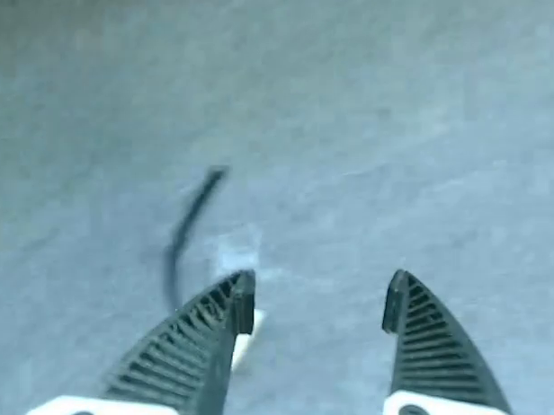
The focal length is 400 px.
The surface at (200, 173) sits 305 millimetres from the camera.
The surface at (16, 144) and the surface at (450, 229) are 347 millimetres apart.
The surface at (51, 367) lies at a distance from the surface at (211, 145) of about 213 millimetres.
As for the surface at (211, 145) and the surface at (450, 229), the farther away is the surface at (211, 145).
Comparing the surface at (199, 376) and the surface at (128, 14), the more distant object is the surface at (128, 14).
